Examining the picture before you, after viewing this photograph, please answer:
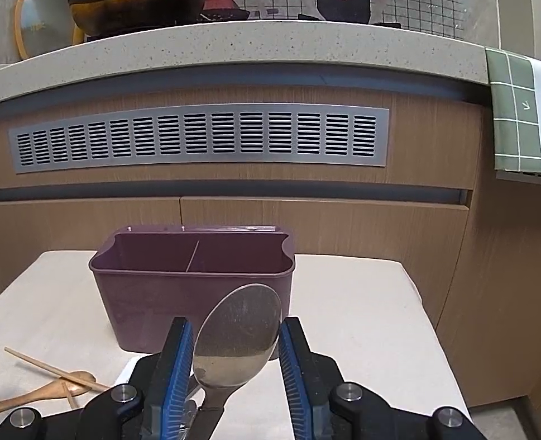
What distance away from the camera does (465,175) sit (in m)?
0.45

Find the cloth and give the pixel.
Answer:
(359,306)

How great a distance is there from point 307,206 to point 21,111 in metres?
0.48

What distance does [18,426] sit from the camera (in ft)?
0.17

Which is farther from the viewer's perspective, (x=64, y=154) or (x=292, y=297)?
(x=64, y=154)

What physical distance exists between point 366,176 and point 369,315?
0.19 metres

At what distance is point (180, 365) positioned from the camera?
88mm

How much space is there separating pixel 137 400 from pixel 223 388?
50mm

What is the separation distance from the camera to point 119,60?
0.39m

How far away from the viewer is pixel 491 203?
0.47 meters

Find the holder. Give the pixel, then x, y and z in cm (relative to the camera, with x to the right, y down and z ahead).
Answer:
(193,283), at (-6.4, 5.3, 28.1)

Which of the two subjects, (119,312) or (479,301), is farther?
(479,301)

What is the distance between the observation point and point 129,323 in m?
0.31

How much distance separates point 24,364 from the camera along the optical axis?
28.0cm

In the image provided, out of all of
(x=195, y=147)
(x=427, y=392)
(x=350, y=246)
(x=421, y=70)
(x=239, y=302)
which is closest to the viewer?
(x=239, y=302)

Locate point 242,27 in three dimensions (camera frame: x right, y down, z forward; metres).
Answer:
(-0.028, -0.234, 0.371)

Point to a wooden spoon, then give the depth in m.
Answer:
[31, 398], 0.237 m

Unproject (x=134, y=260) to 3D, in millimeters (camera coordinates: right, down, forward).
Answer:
(-149, 44, 355)

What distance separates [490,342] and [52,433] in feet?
2.46

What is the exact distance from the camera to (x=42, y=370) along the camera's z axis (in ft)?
0.91

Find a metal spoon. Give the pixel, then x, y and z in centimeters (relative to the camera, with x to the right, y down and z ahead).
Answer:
(237, 336), at (-1.2, 4.3, 12.0)
